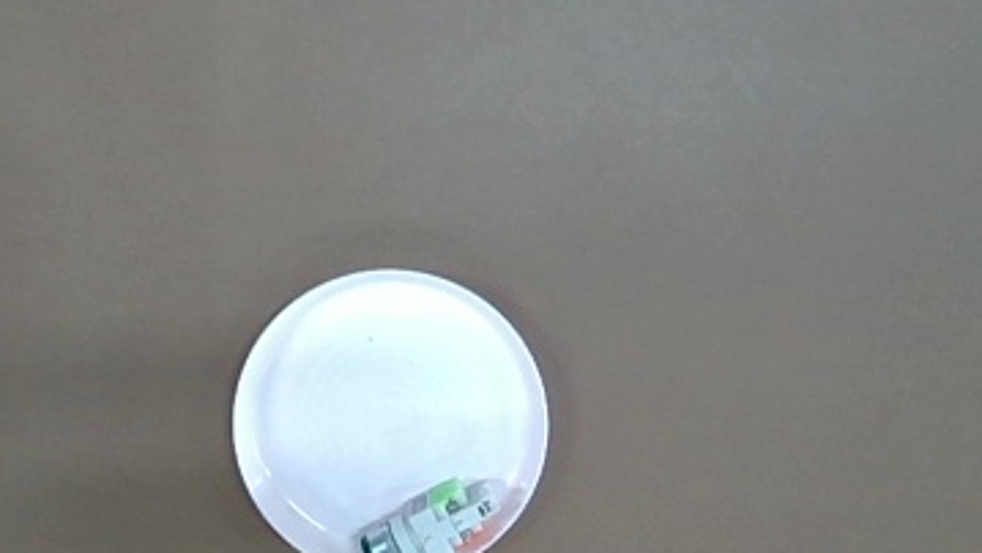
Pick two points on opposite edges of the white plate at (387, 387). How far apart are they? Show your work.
Actual size ≈ 18.4 cm
Edge pixels: (233, 425), (545, 425)
Size in pixels = 545 − 233 = 312 px
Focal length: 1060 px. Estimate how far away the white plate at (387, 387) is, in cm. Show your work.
Depth = focal length × actual size / size in pixels = 1060 × 18.4 / 312 = 62.5 cm
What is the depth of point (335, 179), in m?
0.623
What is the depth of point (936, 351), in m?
0.626
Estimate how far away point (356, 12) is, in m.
0.613
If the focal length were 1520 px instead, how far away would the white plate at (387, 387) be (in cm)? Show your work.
Depth = focal length × actual size / size in pixels = 1520 × 18.4 / 312 = 89.6 cm
